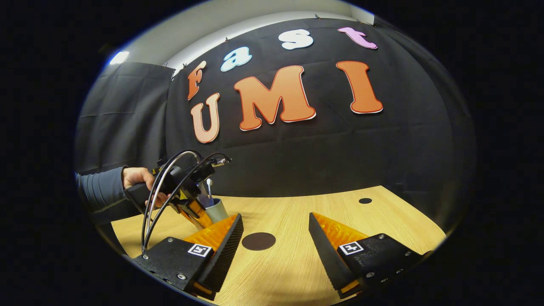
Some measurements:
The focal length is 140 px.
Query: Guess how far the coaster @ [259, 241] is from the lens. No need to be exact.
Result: approximately 0.29m
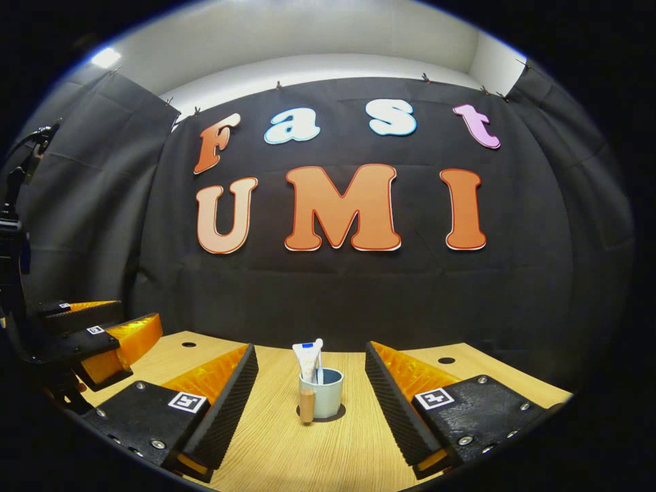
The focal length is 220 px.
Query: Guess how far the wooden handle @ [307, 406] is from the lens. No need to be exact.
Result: approximately 0.25m
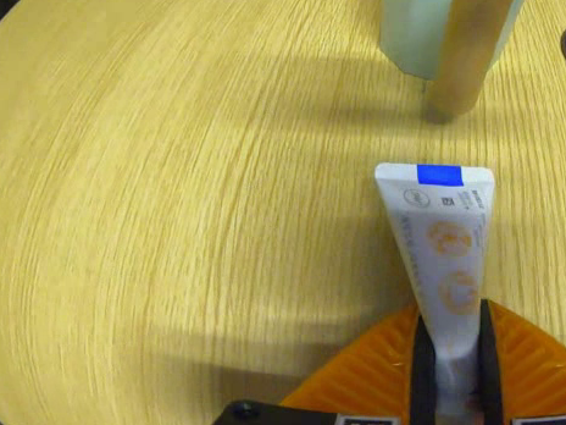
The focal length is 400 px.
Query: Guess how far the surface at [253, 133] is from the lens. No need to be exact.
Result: approximately 0.21m
